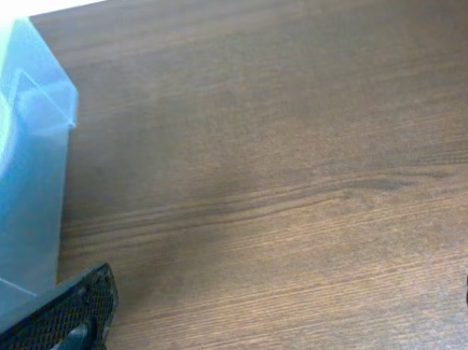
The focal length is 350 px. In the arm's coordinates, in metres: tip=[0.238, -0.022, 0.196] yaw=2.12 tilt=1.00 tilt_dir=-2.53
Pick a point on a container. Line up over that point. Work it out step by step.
Container: pixel (10, 95)
Going straight down, the gripper lands at: (310, 344)
Error right in the image ≈ -0.254 m
Error up in the image ≈ 0.185 m
Image right, in the arm's axes = (cos(yaw), sin(yaw)) = (cos(2.12), sin(2.12)) = (-0.522, 0.853)
Image up, in the arm's axes = (-sin(yaw), cos(yaw)) = (-0.853, -0.522)
Move = error right · image right + error up · image up = -0.254 · (-0.522, 0.853) + 0.185 · (-0.853, -0.522) = (-0.025, -0.313) m
New position = tip + move = (0.238, -0.022) + (-0.025, -0.313) = (0.213, -0.335) m
Length of the move = √((-0.025)² + (-0.313)²) = 0.314 m
Lined up before the move (within 0.02 m)? 0.314 ≥ 0.02, so no
